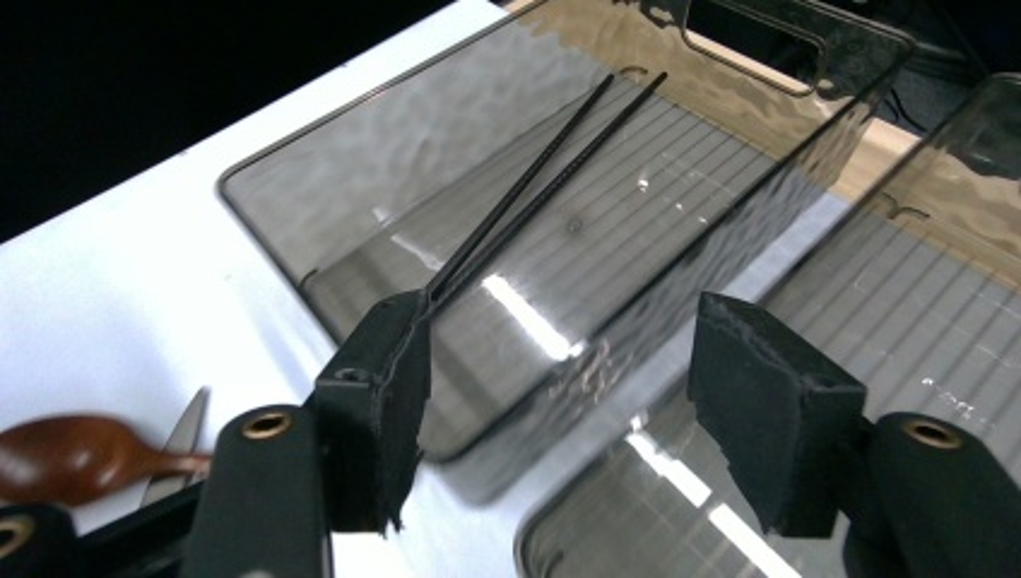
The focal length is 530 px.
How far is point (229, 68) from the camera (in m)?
0.496
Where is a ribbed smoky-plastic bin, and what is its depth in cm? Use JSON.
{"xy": [359, 198], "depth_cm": 26.8}
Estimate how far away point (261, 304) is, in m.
0.272
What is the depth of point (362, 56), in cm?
39.0
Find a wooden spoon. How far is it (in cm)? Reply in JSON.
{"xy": [73, 456], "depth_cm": 21.8}
